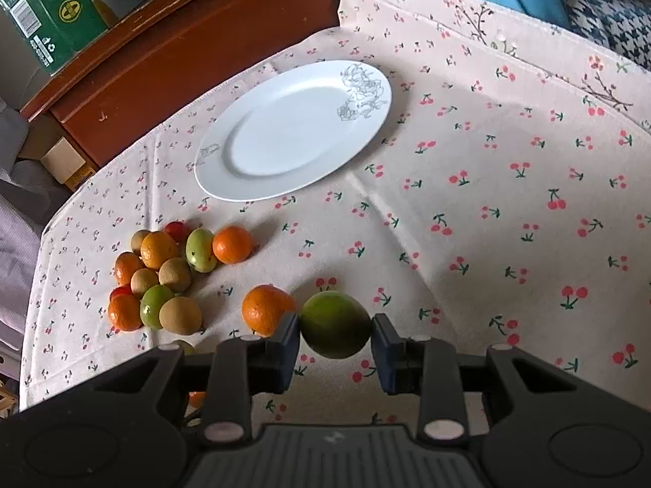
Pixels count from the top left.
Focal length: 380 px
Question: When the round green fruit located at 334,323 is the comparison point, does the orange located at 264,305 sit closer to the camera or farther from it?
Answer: farther

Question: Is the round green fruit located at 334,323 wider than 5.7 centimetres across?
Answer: nope

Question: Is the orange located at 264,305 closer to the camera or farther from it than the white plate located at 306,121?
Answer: closer

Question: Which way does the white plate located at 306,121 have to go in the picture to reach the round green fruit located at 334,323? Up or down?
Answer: down

